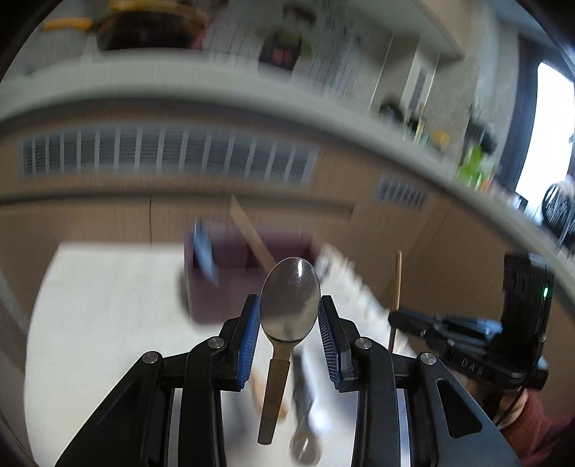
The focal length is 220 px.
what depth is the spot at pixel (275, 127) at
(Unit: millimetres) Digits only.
329
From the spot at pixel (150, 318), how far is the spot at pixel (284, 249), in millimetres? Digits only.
226
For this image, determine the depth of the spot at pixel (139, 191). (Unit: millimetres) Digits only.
296
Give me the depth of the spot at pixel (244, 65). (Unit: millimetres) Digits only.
635
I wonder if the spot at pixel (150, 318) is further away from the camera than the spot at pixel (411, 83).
No.
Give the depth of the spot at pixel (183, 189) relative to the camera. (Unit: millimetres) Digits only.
330
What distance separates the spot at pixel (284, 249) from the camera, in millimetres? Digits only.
337
